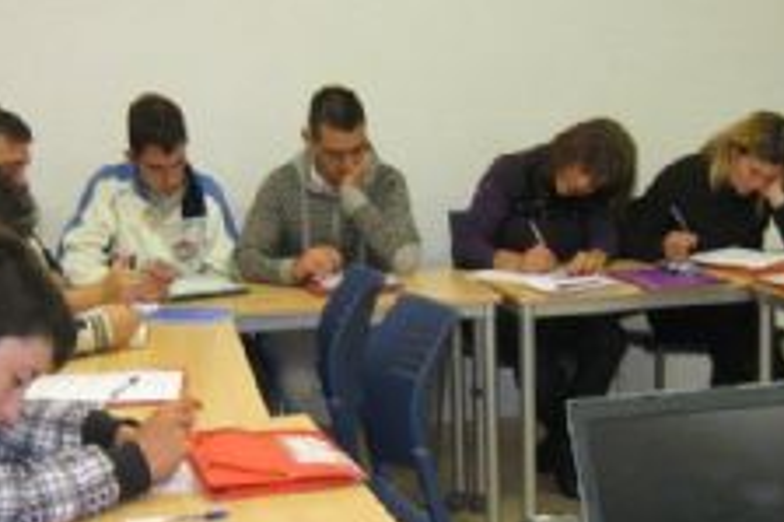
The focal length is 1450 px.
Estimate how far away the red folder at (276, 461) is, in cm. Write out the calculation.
Endpoints: (190, 463), (358, 464)
Physical size ~ 27.6 cm
Size in the image = sqrt((358 - 190)**2 + (464 - 463)**2) = 168 px
Depth = focal length * physical size / size in the image = 1450 * 27.6 / 168 = 238.2 cm
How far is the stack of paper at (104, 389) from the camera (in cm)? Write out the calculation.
Endpoints: (26, 394), (184, 385)
Physical size ~ 32.7 cm
Size in the image = sqrt((184 - 26)**2 + (394 - 385)**2) = 158 px
Depth = focal length * physical size / size in the image = 1450 * 32.7 / 158 = 300.1 cm
